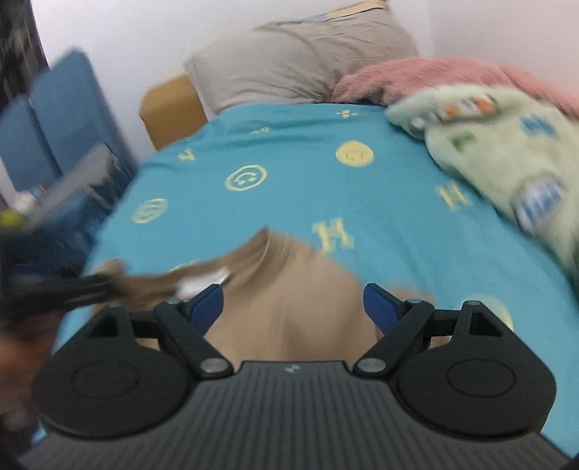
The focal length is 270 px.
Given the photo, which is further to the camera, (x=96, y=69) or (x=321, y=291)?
(x=96, y=69)

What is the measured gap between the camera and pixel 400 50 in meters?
0.627

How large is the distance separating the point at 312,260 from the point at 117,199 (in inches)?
31.54

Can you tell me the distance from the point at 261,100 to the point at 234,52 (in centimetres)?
18.4

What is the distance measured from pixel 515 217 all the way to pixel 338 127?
1.282 feet

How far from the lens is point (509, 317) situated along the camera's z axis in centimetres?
19.7

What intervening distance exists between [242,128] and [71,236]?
689 millimetres

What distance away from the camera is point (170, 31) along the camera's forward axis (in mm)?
677

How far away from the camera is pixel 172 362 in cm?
5.3

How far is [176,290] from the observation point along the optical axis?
288 millimetres

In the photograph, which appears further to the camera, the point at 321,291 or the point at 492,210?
the point at 492,210

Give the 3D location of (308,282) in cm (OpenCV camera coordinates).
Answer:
(1.4, 5.7, 24.6)

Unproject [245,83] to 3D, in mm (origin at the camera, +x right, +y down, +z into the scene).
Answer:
(-126, -362, 633)

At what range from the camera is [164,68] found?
0.760 m

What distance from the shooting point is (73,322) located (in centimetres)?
30.2

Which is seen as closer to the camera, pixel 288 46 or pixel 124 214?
pixel 124 214

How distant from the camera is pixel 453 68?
0.384 metres

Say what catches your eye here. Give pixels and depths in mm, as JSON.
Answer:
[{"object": "pink fluffy blanket", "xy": [444, 76], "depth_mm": 385}, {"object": "pale green printed blanket", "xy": [498, 152], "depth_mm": 279}, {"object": "grey pillow", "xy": [300, 62], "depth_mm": 623}, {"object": "teal bedsheet", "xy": [307, 187], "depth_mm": 412}, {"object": "yellow headboard", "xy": [168, 108], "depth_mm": 724}]
